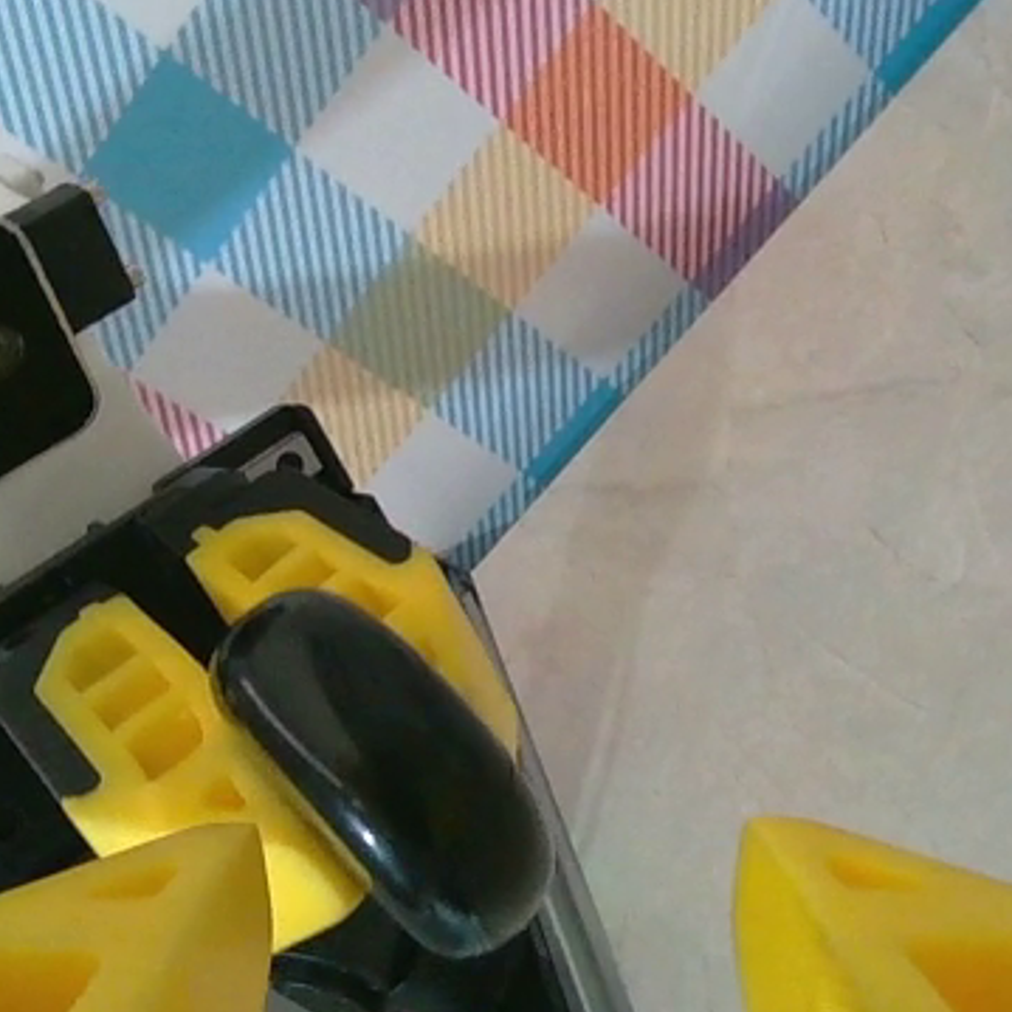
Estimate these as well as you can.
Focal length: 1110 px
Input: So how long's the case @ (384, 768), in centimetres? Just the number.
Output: 4.5
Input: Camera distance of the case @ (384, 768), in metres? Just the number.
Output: 0.114
